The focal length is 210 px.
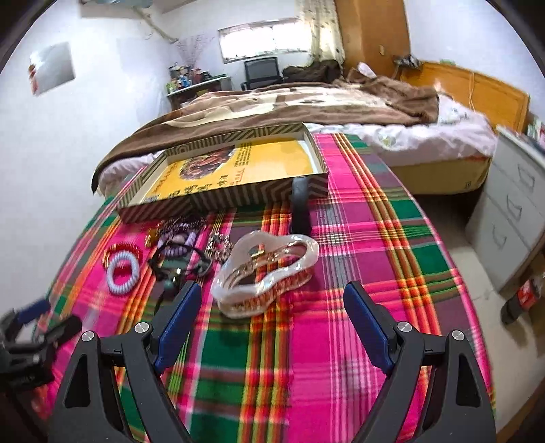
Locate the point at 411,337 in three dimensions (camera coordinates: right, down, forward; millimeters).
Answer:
(55, 43, 60)

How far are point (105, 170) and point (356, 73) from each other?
6.664ft

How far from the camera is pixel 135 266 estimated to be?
0.654ft

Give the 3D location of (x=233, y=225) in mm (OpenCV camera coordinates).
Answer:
(-44, -4, 244)

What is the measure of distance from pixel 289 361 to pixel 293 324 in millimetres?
31

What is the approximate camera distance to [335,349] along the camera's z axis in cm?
12.8

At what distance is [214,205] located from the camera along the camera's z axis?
26.4 centimetres

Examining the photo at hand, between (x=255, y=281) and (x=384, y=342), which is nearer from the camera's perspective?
(x=384, y=342)

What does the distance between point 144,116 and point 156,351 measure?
2332 millimetres

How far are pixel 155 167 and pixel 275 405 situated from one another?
0.453 metres

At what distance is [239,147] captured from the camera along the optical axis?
0.423 meters

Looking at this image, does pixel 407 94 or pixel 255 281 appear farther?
pixel 407 94

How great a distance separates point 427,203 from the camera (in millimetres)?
919

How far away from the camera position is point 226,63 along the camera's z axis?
206.1 centimetres

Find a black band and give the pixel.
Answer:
(301, 208)

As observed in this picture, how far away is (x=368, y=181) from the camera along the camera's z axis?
0.885 ft

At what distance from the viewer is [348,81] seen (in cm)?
152.4

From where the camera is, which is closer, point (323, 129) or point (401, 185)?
point (401, 185)
